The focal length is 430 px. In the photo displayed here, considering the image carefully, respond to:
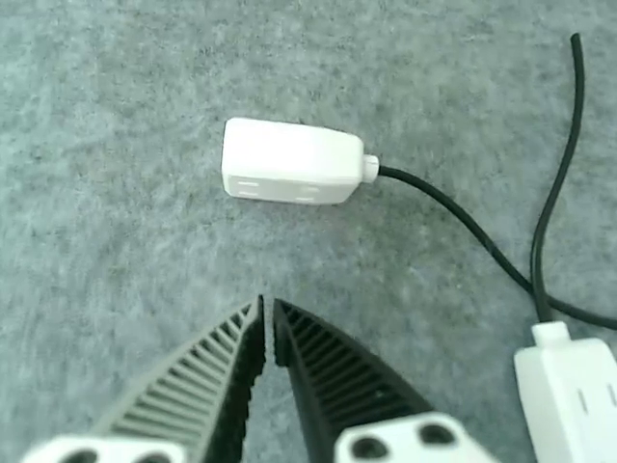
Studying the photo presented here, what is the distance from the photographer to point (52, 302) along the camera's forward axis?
0.160 metres

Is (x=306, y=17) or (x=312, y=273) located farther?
(x=306, y=17)

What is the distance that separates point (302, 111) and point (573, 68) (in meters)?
0.130

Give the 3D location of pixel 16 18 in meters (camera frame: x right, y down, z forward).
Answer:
(-0.130, -0.096, 0.194)

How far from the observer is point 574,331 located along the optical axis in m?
0.168

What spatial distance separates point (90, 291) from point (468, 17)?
0.206m

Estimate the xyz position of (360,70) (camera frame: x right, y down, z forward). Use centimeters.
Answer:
(2.4, -7.3, 19.7)

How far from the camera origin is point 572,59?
8.11 inches

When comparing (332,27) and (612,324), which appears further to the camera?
(332,27)

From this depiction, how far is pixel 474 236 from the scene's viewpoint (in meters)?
0.177

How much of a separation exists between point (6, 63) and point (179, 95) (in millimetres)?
77

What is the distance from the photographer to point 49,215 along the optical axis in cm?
16.9

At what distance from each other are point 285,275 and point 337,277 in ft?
0.066

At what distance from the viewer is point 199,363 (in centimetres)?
9.7

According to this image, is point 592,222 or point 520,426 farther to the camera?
point 592,222

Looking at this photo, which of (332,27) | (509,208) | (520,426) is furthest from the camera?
(332,27)

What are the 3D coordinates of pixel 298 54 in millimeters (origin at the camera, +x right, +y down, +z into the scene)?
(-4, -80, 197)

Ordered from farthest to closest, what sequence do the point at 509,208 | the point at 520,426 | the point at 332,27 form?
the point at 332,27
the point at 509,208
the point at 520,426

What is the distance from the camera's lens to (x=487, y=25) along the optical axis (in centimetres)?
20.8

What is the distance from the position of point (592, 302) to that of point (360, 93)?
128 mm

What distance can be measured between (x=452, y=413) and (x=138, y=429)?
0.118 metres

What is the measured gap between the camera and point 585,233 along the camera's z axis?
180mm

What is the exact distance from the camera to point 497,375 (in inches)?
6.39
